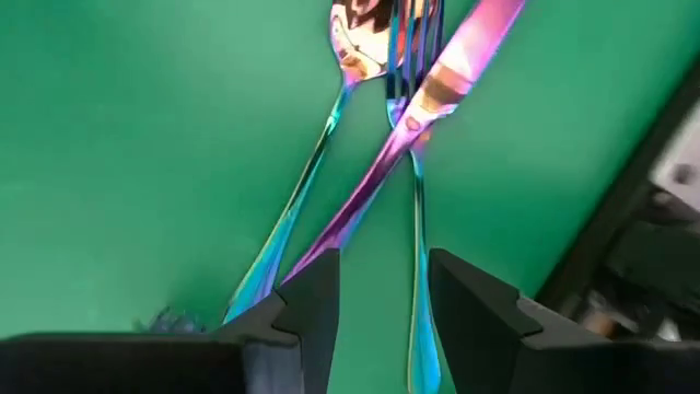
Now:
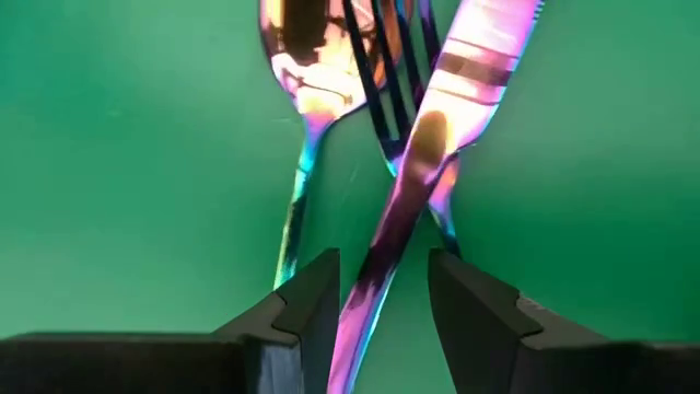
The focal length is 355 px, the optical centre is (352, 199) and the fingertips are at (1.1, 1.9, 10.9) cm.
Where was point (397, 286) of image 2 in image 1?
[369, 219]
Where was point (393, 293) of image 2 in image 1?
[365, 223]
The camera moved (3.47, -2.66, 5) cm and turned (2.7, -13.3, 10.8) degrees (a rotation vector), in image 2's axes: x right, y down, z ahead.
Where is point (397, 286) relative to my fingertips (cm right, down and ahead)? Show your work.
In image 1: (369, 219)
Lens distortion: small
Without the rotation = (369, 219) rotated by (-2.7, 13.3, -10.8) degrees = (459, 225)
Disparity in x = 459 - 397 = 62 px
Pixels from centre = 459 - 352 = 107 px
Depth = (focal length * move right - pixels from centre * move ahead) / disparity = (355 * 3.47 - 107 * 5) / 62 = (1231.85 - 535) / 62 = 696.85 / 62 = 11.2 cm
Right of the camera = (x - centre x) * depth / focal length = (397 - 352) * 11.2 / 355 = 1.4 cm
Down from the camera = (y - centre y) * depth / focal length = (286 - 199) * 11.2 / 355 = 2.7 cm
Offset = (right, down, depth) - fingertips = (1.4, 2.7, 11.2) - (1.1, 1.9, 10.9) = (0.3, 0.8, 0.3) cm
Would closing now pinch that exact spot? yes
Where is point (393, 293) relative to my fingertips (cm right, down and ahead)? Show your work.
In image 1: (365, 223)
Lens distortion: small
Without the rotation = (365, 223) rotated by (-2.7, 13.3, -10.8) degrees = (456, 230)
Disparity in x = 456 - 393 = 63 px
Pixels from centre = 456 - 352 = 104 px
Depth = (focal length * move right - pixels from centre * move ahead) / disparity = (355 * 3.47 - 104 * 5) / 63 = (1231.85 - 520) / 63 = 711.85 / 63 = 11.3 cm
Right of the camera = (x - centre x) * depth / focal length = (393 - 352) * 11.3 / 355 = 1.3 cm
Down from the camera = (y - centre y) * depth / focal length = (293 - 199) * 11.3 / 355 = 3.0 cm
Offset = (right, down, depth) - fingertips = (1.3, 3.0, 11.3) - (1.1, 1.9, 10.9) = (0.2, 1.1, 0.4) cm
Would closing now pinch that exact spot? maybe
